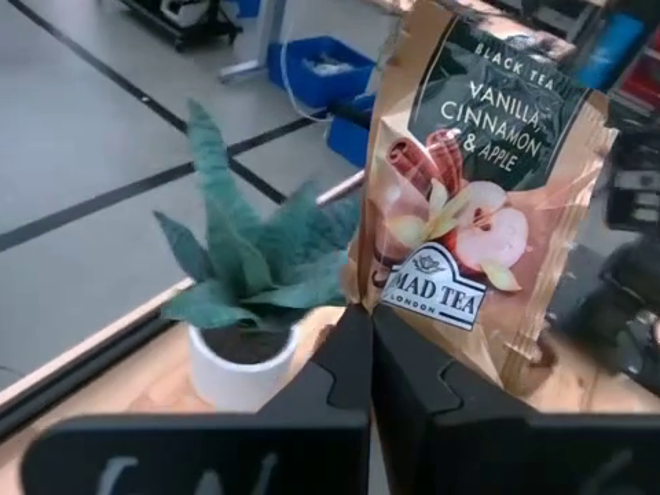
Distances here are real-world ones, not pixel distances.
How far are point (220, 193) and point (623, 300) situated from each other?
48.3 centimetres

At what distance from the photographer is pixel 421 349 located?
0.08 metres

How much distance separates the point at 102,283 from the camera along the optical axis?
1.40 meters

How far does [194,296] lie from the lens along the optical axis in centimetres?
25.6

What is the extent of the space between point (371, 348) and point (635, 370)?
59.4 centimetres

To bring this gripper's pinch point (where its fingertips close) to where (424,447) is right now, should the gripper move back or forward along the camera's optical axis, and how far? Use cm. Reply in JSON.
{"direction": "back", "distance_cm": 4.6}

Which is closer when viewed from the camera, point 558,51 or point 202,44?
point 558,51

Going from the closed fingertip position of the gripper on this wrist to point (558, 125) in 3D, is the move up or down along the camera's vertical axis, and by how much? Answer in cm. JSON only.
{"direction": "up", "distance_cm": 4.9}

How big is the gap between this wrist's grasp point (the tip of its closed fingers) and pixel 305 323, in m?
0.39

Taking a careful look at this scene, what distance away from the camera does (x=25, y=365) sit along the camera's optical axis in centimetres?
116.5

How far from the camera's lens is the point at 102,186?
1716mm

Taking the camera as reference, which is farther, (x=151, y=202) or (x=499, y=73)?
(x=151, y=202)

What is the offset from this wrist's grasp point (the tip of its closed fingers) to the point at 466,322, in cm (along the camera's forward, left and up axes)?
(0.2, -2.4, 0.1)

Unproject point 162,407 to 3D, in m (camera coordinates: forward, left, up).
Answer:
(0.386, 0.146, -0.140)

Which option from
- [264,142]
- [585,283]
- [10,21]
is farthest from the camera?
[10,21]

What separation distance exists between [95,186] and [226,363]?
1617 mm

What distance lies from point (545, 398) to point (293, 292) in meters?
0.36

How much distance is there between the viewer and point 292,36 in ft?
9.73

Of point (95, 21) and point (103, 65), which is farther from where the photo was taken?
point (95, 21)

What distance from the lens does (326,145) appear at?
235.7 centimetres

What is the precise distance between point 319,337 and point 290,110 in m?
2.25

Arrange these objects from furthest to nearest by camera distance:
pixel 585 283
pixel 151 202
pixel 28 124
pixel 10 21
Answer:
pixel 10 21
pixel 28 124
pixel 151 202
pixel 585 283

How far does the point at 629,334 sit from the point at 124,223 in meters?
1.55

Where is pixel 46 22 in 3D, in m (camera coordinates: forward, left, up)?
(2.510, 1.614, 1.277)

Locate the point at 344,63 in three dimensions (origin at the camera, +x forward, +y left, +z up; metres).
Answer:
(2.807, -0.090, 1.156)

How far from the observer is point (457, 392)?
65mm

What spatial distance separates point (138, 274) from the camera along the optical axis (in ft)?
4.79
